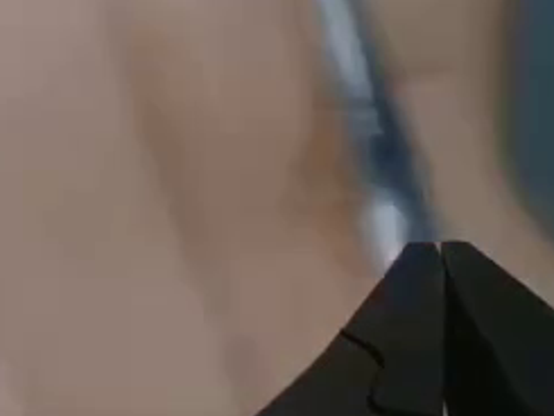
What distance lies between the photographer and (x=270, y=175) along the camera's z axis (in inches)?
7.15

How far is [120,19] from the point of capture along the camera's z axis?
0.562 ft

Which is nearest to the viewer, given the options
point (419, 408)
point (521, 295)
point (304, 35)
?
point (419, 408)

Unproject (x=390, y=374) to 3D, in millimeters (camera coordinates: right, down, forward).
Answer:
(10, 15, 66)

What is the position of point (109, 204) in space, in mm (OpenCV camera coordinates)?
(-38, -1, 178)

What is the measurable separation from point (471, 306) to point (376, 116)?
10.7 cm

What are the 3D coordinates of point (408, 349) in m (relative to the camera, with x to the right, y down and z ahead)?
(0.013, 0.013, 0.070)

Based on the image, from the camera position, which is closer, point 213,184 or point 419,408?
point 419,408

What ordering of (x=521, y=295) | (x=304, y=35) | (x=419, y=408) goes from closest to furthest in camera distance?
(x=419, y=408) → (x=521, y=295) → (x=304, y=35)

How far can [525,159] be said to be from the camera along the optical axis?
186 millimetres

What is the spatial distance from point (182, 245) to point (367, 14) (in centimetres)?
7.2

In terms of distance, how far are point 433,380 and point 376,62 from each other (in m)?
0.127

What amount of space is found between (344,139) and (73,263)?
70mm

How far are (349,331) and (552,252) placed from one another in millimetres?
134

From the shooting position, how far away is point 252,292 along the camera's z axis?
0.609 feet

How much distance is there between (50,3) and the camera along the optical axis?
16.9cm

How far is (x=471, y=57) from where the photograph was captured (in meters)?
0.183

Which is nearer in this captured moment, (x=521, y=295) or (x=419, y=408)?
(x=419, y=408)

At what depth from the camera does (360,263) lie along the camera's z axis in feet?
0.617

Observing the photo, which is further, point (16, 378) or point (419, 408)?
point (16, 378)

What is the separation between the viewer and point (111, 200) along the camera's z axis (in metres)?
0.178

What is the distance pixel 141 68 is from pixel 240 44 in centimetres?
2.4

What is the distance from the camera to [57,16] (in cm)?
17.0
